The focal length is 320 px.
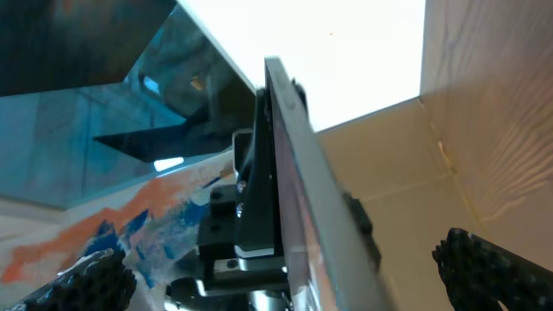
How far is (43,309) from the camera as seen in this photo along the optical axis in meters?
0.076

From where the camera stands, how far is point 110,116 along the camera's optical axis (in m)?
0.737

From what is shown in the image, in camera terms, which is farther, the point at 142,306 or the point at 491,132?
the point at 142,306

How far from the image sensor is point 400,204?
747 mm

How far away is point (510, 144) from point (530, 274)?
1.427 ft

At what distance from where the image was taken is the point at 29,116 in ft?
2.273

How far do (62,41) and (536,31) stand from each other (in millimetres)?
665

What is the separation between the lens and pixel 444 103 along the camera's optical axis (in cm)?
64.3

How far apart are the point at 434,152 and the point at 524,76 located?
0.441 metres

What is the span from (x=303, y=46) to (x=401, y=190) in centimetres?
41.0

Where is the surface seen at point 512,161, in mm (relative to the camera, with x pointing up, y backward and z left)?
(-8, -437, -321)

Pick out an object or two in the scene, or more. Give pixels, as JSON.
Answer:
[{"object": "phone", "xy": [294, 198]}]

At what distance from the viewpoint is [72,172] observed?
945 mm

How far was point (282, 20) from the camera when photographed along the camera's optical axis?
537 millimetres

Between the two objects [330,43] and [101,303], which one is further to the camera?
[330,43]

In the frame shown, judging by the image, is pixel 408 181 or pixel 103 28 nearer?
pixel 103 28

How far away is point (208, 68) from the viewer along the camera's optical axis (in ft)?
2.135

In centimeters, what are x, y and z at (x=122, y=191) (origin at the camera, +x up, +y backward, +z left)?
(-12.1, -104.8, 51.3)
